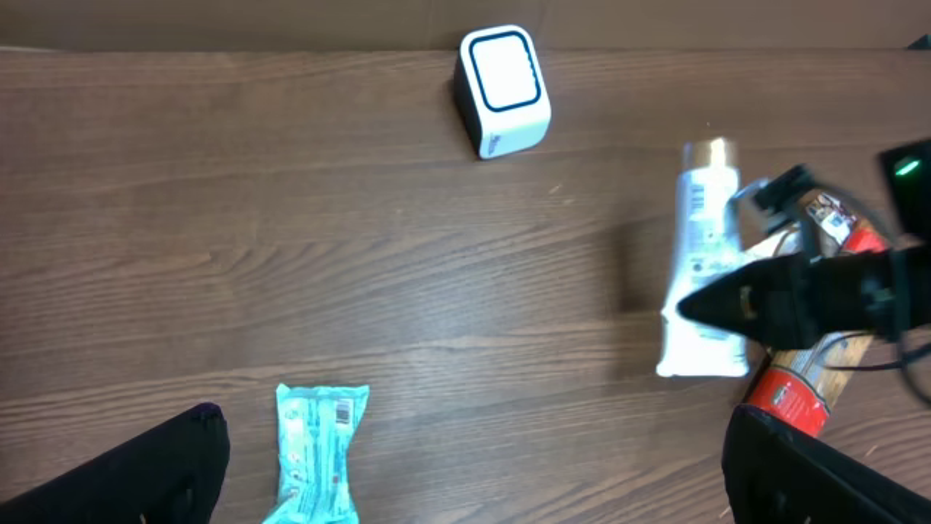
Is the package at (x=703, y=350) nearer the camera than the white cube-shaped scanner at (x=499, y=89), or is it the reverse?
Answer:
the package
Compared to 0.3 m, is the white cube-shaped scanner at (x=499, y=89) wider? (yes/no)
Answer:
no
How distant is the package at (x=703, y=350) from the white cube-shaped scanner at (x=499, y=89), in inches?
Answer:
It comes to 13.4 in.
